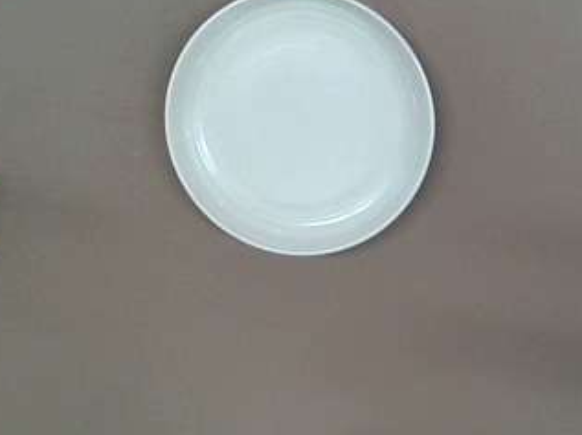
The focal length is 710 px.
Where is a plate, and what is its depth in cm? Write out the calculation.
Location: (300, 100)
Opposite edges: (166, 121), (434, 121)
Apparent span = 434 - 166 = 268 px
Actual span: about 19.9 cm
Distance from the camera = focal length * actual span / apparent span = 710 * 19.9 / 268 = 52.7 cm
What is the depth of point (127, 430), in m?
0.636
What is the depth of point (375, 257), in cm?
57.6
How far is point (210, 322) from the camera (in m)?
0.600
